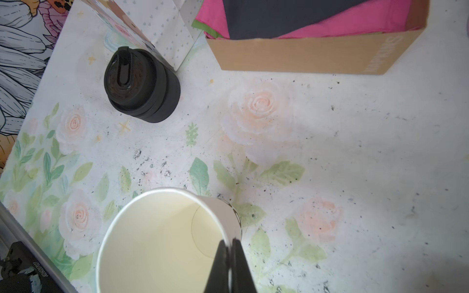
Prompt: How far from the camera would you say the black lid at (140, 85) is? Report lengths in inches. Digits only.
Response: 8.6

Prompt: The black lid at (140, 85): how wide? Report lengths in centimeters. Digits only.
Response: 7.3

